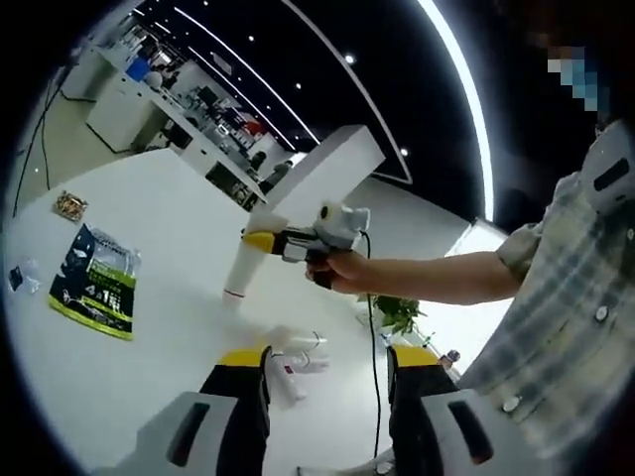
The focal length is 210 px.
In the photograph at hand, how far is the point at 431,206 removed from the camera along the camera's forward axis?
291.0cm

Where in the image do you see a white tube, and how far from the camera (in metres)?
(241,270), 0.312 metres

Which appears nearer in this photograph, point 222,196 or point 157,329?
point 157,329

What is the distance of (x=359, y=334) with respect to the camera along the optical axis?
34.83 inches

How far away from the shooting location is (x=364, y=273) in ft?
1.104

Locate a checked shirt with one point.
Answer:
(566, 297)

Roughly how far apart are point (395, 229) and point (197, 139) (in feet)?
9.633

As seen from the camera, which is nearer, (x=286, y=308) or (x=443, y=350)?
(x=286, y=308)

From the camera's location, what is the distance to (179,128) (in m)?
2.054

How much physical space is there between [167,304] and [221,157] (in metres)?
2.681

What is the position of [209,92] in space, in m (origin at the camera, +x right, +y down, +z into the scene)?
(-2.857, -3.873, 3.400)

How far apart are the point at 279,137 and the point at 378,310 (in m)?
5.660

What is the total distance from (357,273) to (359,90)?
2772 mm

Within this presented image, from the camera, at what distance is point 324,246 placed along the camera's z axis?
320mm

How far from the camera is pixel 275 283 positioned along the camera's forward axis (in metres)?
0.623

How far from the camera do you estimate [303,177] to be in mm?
2735

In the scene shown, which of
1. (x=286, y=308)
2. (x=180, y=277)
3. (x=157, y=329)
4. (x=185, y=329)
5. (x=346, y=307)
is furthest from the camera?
(x=346, y=307)

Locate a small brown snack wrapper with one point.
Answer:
(70,205)

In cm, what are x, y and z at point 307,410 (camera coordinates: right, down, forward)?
(-3.2, 25.2, 26.2)

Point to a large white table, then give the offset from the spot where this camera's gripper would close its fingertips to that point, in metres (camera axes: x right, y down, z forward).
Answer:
(169,248), offset (-0.290, -0.056, 0.184)

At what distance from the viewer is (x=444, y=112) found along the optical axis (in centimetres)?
163.9
